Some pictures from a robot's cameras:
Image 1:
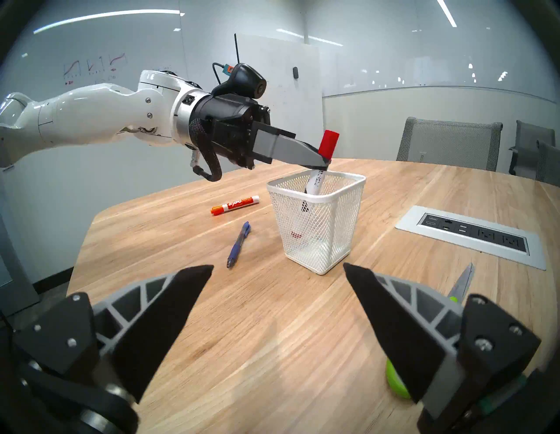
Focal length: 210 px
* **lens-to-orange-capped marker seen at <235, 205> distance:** 50.2 cm.
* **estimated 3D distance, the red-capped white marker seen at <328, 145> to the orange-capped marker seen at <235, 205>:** 31.7 cm.
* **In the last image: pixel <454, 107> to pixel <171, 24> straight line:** 276.1 cm.
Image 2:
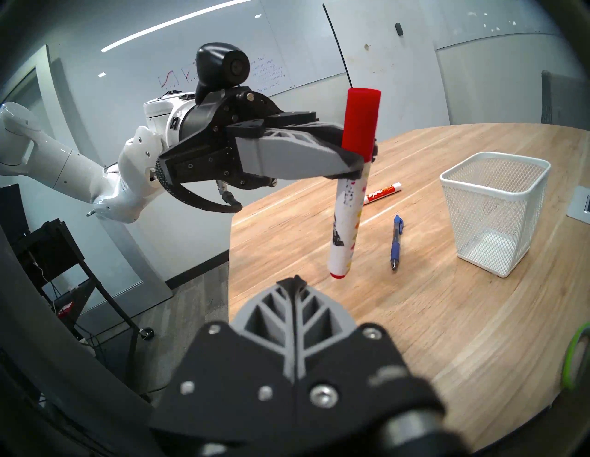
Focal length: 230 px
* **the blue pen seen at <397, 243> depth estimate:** 32.1 cm.
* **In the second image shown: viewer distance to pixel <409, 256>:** 30.0 cm.
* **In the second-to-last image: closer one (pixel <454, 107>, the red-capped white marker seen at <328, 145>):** The red-capped white marker seen at <328, 145>.
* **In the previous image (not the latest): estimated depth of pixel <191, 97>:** 24.6 cm.
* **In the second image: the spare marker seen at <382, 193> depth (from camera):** 47.6 cm.
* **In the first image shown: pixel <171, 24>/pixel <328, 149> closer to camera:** Pixel <328, 149>.
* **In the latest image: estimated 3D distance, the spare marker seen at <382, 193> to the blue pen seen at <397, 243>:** 18.5 cm.
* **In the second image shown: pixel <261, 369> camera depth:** 5.9 cm.
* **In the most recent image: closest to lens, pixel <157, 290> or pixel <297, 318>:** Pixel <297, 318>.
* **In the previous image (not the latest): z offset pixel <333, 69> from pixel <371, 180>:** 189.4 cm.
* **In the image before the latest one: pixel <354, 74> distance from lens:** 236.8 cm.
